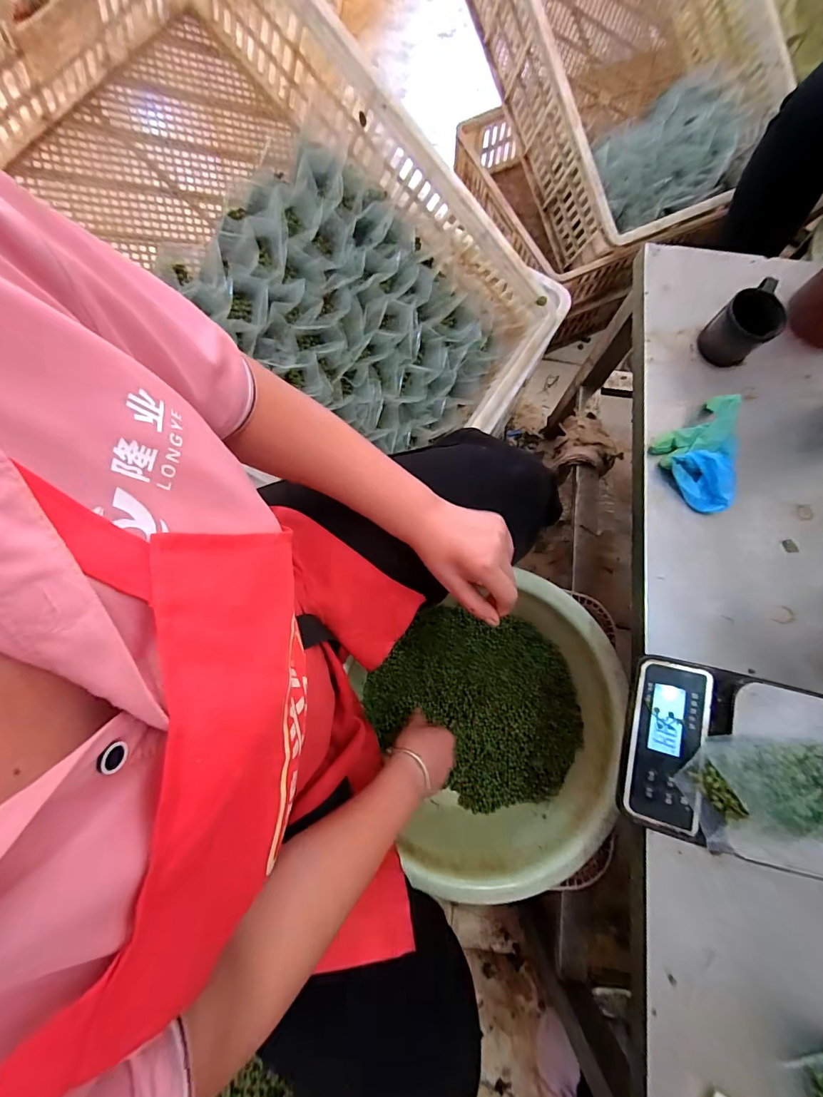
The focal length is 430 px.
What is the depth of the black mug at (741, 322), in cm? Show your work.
Opposite edges: (696, 347), (777, 285)
True size ≈ 11.5 cm
Size in pixels = √((777 - 696)² + (347 - 285)²) = 102 px
Distance from the camera = focal length × true size / size in pixels = 430 × 11.5 / 102 = 48.5 cm
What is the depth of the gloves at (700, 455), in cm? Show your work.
Opposite edges: (712, 398), (712, 515)
True size ≈ 12.7 cm
Size in pixels = 515 - 398 = 117 px
Distance from the camera = focal length × true size / size in pixels = 430 × 12.7 / 117 = 46.7 cm
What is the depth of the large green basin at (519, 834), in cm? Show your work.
Opposite edges: (573, 597), (441, 902)
True size ≈ 45.3 cm
Size in pixels = √((573 - 441)² + (902 - 597)²) = 332 px
Distance from the camera = focal length × true size / size in pixels = 430 × 45.3 / 332 = 58.7 cm
